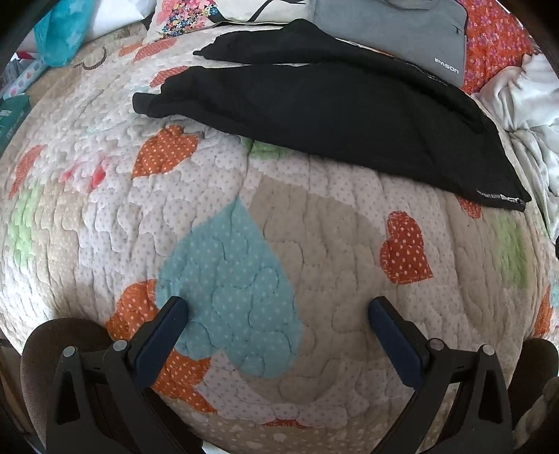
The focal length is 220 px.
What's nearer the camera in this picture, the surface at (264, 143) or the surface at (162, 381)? surface at (162, 381)
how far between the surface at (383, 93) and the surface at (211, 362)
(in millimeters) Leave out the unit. 286
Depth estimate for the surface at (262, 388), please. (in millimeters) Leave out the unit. 95
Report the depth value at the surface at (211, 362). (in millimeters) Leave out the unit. 99
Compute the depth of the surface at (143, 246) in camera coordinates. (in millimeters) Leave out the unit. 111
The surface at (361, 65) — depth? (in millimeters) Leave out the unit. 196
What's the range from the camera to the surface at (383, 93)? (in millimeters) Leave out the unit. 179
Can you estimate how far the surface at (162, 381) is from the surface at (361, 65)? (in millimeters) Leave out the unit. 368
